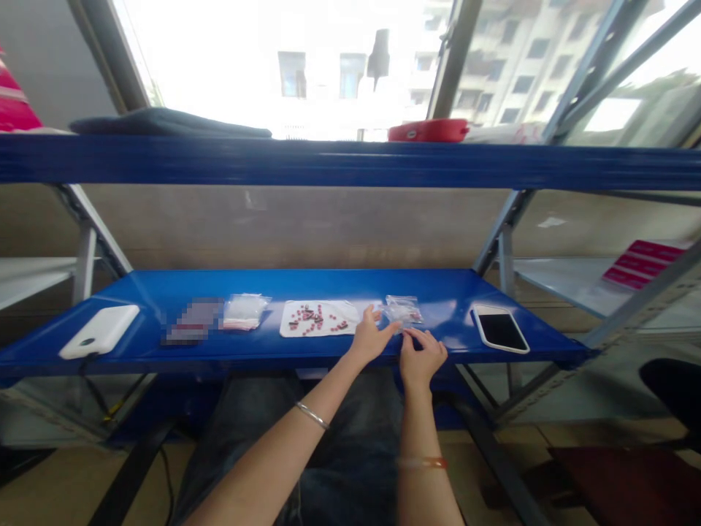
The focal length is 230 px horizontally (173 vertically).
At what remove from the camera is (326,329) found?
0.482 meters

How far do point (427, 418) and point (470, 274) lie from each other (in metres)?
0.648

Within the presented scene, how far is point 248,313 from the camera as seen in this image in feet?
1.618

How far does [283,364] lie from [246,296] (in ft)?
0.781

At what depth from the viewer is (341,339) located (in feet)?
1.553

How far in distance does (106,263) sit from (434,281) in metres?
1.036

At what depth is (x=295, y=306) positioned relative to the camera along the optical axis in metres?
0.548

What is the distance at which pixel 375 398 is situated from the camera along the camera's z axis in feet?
1.500

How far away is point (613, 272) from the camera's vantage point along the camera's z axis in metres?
0.670

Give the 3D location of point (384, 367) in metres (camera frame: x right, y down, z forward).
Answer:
(0.082, 0.342, 0.580)

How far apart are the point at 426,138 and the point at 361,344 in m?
0.372

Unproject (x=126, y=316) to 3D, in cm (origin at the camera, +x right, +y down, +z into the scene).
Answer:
(-47.4, 15.1, 45.1)

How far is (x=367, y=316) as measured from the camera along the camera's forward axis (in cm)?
43.3

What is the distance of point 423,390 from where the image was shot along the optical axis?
1.184 feet

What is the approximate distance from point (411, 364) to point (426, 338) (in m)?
0.072

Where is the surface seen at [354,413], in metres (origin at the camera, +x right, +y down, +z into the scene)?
(0.006, 0.371, 0.431)

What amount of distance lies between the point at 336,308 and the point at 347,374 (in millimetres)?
232

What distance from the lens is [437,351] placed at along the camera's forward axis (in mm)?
417

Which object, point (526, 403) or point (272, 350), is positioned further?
point (526, 403)
